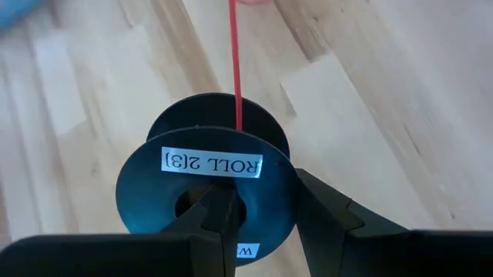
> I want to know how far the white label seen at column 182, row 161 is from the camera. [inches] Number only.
3.3
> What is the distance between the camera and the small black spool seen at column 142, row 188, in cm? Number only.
8.8
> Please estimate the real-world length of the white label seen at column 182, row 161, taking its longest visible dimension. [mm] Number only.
34
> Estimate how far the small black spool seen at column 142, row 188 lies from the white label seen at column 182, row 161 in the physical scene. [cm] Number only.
1.9
